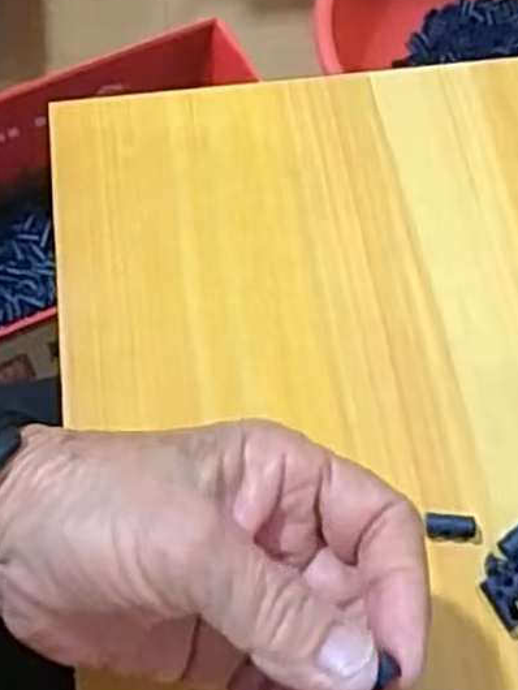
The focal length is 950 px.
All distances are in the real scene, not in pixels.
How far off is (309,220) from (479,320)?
85mm

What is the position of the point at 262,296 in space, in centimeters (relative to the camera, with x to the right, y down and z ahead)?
(0.1, -2.2, 41.3)

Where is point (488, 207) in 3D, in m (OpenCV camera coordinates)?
(0.105, -0.064, 0.438)

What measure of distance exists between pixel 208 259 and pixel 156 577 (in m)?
0.182

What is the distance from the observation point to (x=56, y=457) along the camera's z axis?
11.29 inches

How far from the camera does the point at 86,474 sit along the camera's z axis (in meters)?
0.281

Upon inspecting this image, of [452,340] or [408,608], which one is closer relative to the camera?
[408,608]

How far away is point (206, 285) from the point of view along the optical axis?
413 mm

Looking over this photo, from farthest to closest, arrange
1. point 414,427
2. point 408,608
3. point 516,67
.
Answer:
point 516,67
point 414,427
point 408,608

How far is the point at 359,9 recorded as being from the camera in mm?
1077

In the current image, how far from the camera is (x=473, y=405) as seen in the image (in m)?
0.404

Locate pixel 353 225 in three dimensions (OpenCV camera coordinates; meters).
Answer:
(0.042, -0.054, 0.430)

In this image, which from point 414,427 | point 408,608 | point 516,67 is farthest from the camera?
point 516,67

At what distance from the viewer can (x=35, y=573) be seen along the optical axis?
0.925ft

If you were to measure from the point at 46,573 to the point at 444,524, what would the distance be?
16.6 centimetres

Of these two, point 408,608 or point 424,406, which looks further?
point 424,406

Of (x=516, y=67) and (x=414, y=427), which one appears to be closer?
(x=414, y=427)

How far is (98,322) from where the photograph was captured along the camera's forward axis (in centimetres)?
40.3

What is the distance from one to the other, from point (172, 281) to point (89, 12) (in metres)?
0.796

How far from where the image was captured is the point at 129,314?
1.333 feet

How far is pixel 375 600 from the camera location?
286 mm

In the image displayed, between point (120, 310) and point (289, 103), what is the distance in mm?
129

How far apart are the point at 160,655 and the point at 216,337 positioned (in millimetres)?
134
